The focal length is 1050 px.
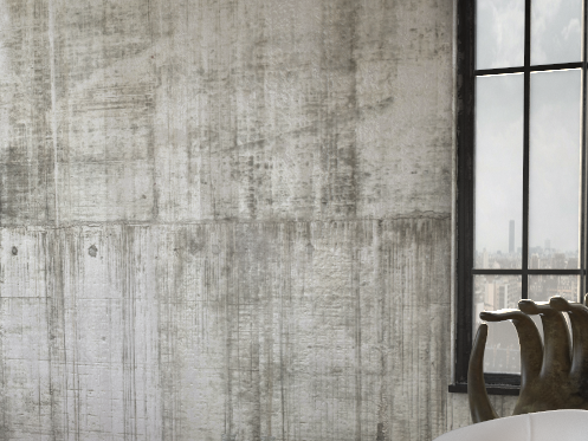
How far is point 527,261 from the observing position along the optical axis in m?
5.41

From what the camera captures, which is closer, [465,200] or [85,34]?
[465,200]

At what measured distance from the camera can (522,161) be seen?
5.46 meters

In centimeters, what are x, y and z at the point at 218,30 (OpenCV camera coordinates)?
(-43, -108, 613)

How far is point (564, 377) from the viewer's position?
4.77 meters

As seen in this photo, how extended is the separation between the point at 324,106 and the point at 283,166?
40 cm

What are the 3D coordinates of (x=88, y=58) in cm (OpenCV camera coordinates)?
(-124, -97, 651)

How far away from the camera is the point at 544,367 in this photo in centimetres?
484

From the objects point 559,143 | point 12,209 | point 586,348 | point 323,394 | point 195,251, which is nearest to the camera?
point 586,348

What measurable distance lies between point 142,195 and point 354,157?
137cm

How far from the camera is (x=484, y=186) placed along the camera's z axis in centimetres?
554

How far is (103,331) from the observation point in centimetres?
641

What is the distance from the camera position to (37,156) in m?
6.65

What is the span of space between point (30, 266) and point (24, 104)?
1.01m

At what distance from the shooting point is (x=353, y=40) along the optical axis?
227 inches

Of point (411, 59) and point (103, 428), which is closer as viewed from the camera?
point (411, 59)

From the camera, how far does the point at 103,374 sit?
21.0ft

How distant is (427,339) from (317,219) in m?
0.91

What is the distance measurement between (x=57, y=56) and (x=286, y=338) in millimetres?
2300

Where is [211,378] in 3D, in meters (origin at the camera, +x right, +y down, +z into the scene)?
(-0.48, 0.92, 6.08)

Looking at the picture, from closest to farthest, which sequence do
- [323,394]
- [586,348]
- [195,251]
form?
[586,348]
[323,394]
[195,251]

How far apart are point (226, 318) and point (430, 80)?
1762 millimetres
